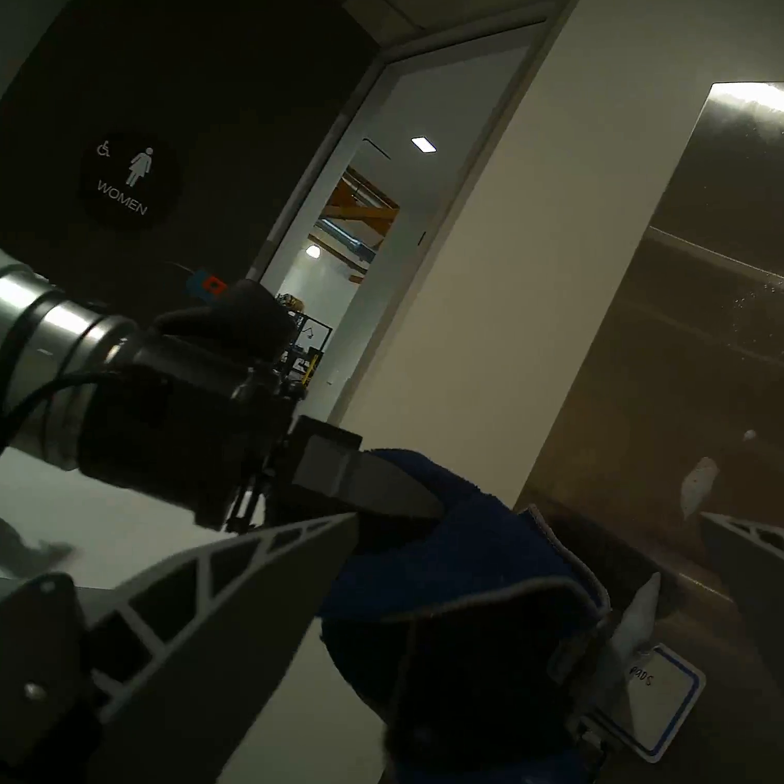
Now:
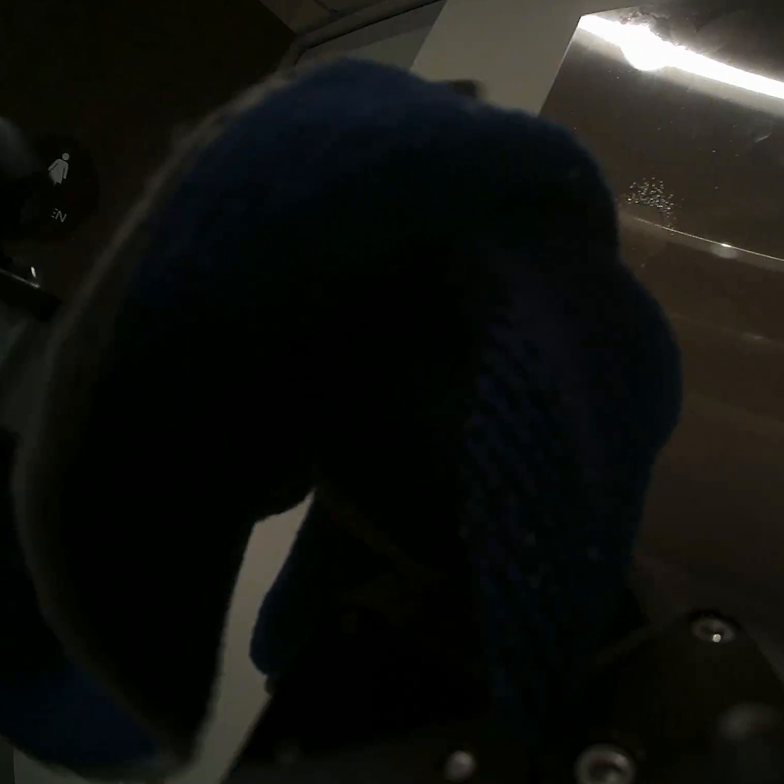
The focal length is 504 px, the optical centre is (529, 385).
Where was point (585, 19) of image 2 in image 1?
[717, 88]
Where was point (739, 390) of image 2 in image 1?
out of view
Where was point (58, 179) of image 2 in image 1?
[142, 172]
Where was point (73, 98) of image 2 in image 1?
[161, 93]
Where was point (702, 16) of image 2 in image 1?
out of view
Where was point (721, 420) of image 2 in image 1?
out of view
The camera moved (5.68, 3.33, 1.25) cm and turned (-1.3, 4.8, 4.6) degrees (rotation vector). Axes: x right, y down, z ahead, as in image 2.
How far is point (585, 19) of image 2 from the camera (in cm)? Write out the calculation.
Same point in image 1: (717, 88)
Lens distortion: too large to triangulate
Estimated depth ≈ 38.5 cm
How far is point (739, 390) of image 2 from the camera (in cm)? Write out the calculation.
Same point in image 1: out of view, so can't triangulate
Estimated depth ≈ 24.2 cm
